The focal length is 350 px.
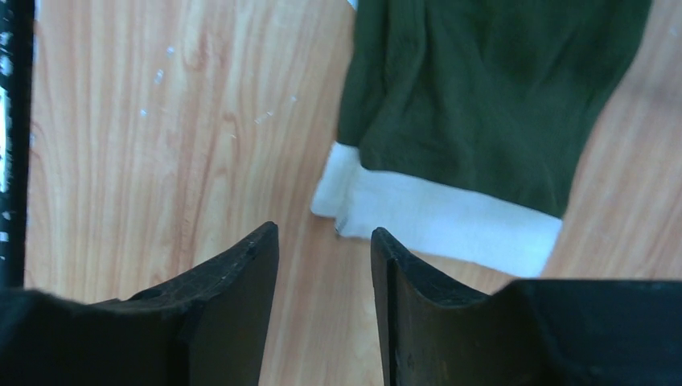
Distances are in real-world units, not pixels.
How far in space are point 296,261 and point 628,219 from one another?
0.700ft

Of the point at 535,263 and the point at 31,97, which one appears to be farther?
the point at 535,263

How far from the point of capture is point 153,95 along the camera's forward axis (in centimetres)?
14.4

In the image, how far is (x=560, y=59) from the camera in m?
0.172

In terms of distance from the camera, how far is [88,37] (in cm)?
13.3

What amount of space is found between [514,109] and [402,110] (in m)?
0.059

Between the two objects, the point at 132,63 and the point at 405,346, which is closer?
the point at 405,346

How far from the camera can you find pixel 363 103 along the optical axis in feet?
0.522

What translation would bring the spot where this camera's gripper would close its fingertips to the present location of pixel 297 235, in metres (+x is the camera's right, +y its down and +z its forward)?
(-0.014, 0.004, 0.024)

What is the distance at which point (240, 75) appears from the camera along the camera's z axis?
14.9 centimetres

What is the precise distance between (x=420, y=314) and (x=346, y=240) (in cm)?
11.9

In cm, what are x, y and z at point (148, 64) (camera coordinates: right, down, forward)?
(-7.8, -5.2, 14.0)

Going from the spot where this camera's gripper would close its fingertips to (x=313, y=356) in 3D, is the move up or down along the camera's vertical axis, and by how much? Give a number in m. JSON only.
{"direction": "down", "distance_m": 0.076}

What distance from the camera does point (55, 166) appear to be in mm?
143

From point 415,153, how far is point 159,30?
0.394 feet

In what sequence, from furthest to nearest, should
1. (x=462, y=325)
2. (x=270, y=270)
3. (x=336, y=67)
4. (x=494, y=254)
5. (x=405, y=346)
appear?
(x=494, y=254) > (x=336, y=67) > (x=270, y=270) > (x=405, y=346) > (x=462, y=325)

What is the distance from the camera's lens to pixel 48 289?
155 millimetres

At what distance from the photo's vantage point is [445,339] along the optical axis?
5.2 centimetres

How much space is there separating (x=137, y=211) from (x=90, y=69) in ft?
0.201

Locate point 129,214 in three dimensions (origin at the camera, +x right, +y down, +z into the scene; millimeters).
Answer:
(-94, 11, 154)

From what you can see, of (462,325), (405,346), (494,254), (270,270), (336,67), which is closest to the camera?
(462,325)

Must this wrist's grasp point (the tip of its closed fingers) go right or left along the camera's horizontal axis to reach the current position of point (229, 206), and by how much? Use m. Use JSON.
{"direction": "left", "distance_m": 0.045}

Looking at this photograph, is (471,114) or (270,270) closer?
(270,270)

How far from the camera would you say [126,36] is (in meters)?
0.136

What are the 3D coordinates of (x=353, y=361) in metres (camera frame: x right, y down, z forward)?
(0.009, 0.100, 0.202)

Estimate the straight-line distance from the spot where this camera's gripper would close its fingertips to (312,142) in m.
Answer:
0.043

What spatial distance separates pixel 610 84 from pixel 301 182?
0.173 m
